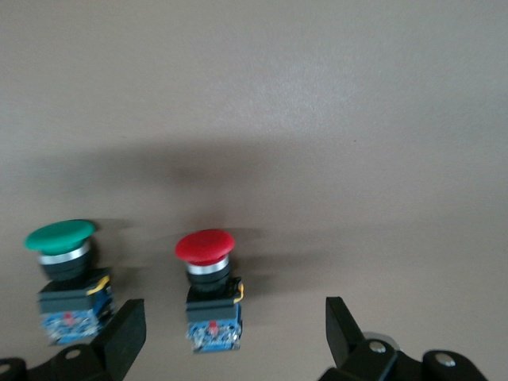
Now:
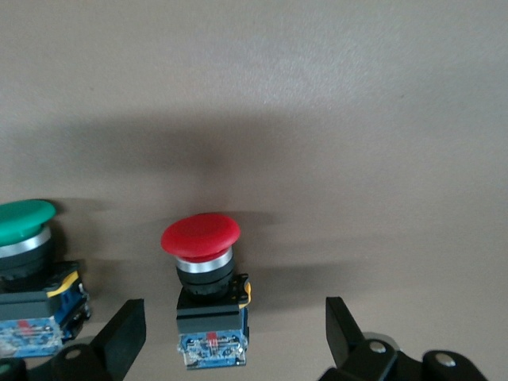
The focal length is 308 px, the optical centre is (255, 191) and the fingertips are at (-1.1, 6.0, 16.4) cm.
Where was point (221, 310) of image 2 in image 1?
[220, 303]
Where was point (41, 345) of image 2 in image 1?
[80, 333]
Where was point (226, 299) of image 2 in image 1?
[224, 295]
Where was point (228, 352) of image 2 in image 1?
[226, 337]
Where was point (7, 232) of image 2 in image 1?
[58, 245]
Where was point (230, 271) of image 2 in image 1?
[227, 273]
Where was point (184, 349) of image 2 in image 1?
[191, 336]
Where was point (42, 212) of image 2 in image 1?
[84, 230]
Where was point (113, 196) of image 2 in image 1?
[137, 217]
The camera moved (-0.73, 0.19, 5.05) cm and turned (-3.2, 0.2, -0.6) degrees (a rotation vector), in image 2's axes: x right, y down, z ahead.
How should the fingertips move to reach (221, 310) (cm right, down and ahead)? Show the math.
In image 1: (220, 303)
Lens distortion: small
With the camera's turn undone = (220, 303) rotated by (3.2, -0.2, 0.6) degrees = (219, 284)
Disparity in y = 284 − 310 = -26 px
Pixels from centre = 284 − 191 = 93 px
Depth = (focal length × move down − pixels from centre × move ahead) / disparity = (308 × 0.19 − 93 × 5.05) / (-26) = (58.52 − 469.65) / (-26) = -411.13 / (-26) = 15.8 cm
Right of the camera = (x − centre x) × depth / focal length = (221 − 255) × 15.8 / 308 = -1.7 cm
Down from the camera = (y − centre y) × depth / focal length = (310 − 191) × 15.8 / 308 = 6.1 cm
Offset = (right, down, depth) − fingertips = (-1.7, 6.1, 15.8) − (-1.1, 6.0, 16.4) = (-0.6, 0.1, -0.6) cm
Between the fingers? yes
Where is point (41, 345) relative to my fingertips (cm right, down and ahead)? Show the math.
In image 1: (80, 333)
Lens distortion: small
With the camera's turn undone = (80, 333) rotated by (3.2, -0.2, 0.6) degrees = (81, 311)
Disparity in x = 81 − 41 = 40 px
Pixels from centre = 81 − 255 = -174 px
Depth = (focal length × move right − pixels from centre × move ahead) / disparity = (308 × (-0.73) − (-174) × 5.05) / 40 = (-224.84 − (-878.7)) / 40 = 653.86 / 40 = 16.3 cm
Right of the camera = (x − centre x) × depth / focal length = (41 − 255) × 16.3 / 308 = -11.3 cm
Down from the camera = (y − centre y) × depth / focal length = (345 − 191) × 16.3 / 308 = 8.2 cm
Offset = (right, down, depth) − fingertips = (-11.3, 8.2, 16.3) − (-1.1, 6.0, 16.4) = (-10.2, 2.2, -0.1) cm
Between the fingers? no
